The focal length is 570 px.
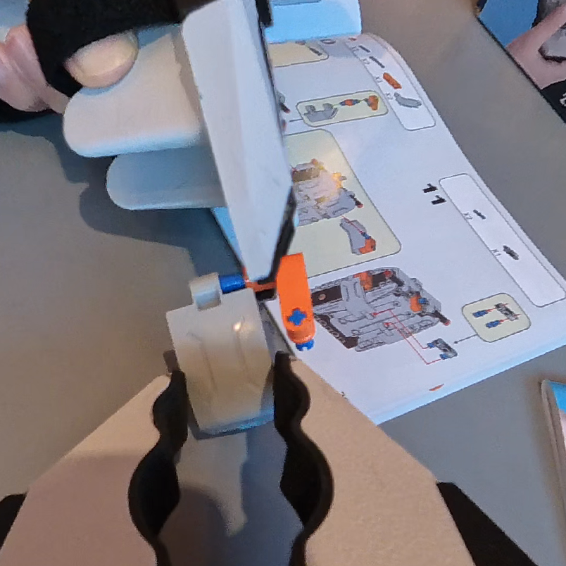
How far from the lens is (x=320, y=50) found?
292mm

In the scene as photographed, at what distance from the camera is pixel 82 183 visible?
0.713 feet

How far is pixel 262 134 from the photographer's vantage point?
0.153m

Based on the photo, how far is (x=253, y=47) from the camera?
0.510 ft

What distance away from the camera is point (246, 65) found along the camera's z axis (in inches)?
6.04

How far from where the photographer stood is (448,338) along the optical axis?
21.1 cm
